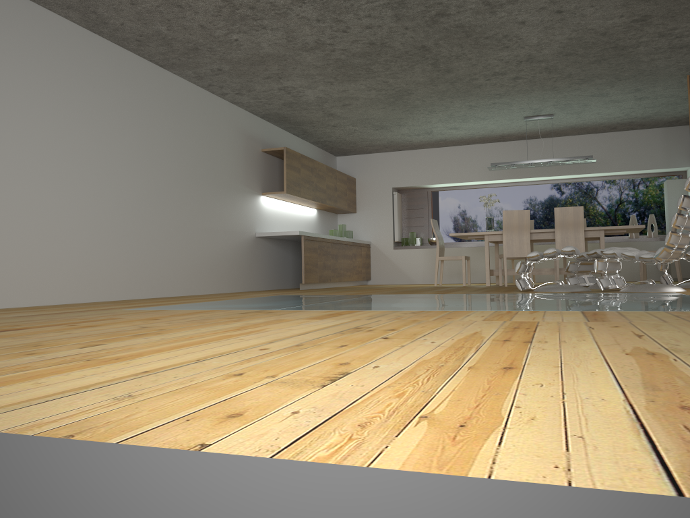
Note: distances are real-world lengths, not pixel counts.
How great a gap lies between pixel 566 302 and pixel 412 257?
277 inches

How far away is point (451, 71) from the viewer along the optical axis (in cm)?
668

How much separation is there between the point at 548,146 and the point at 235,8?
675 centimetres

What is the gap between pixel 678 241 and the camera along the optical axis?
5.18 metres

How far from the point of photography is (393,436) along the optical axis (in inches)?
30.0

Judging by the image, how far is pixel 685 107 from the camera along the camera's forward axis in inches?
330

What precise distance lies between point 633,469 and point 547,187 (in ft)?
34.4

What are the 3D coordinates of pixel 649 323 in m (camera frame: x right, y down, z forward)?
(1.15, 0.31, 2.26)

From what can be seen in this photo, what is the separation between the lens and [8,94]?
180 inches

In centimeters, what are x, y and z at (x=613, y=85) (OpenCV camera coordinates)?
(330, -190, 734)

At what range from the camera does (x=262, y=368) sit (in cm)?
134

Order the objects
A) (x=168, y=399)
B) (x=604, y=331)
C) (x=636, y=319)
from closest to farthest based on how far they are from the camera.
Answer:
1. (x=168, y=399)
2. (x=604, y=331)
3. (x=636, y=319)

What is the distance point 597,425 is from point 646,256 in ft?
16.3

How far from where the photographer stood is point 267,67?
646cm

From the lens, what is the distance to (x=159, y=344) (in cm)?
187

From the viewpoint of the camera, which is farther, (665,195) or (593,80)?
(665,195)

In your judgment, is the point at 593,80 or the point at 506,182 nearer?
the point at 593,80

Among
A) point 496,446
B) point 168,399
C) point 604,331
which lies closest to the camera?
point 496,446

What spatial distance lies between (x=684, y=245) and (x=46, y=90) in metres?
5.64

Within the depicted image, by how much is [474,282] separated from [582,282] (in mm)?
3880

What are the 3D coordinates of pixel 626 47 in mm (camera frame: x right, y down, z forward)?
(2858, -1964, 6067)

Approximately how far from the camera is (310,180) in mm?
9204

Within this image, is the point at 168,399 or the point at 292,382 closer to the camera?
the point at 168,399
